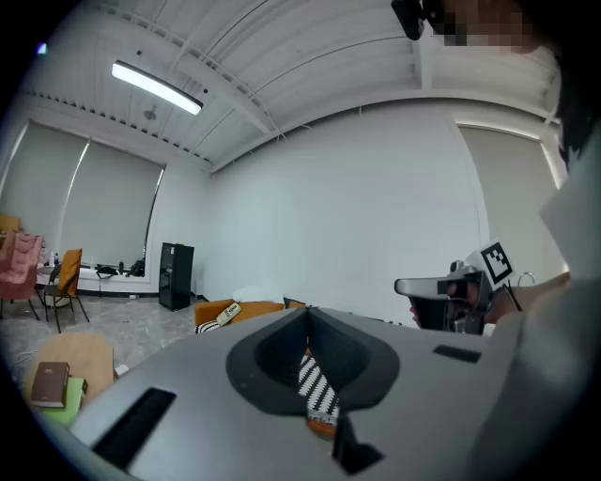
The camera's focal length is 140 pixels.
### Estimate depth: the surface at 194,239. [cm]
around 253.2 cm

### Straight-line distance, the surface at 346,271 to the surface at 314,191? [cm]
around 84.1 cm

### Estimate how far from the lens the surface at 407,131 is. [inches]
around 38.4 in

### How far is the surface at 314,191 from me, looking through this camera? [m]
around 1.403 m

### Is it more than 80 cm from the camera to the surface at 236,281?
yes

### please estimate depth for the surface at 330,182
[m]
around 1.325 m

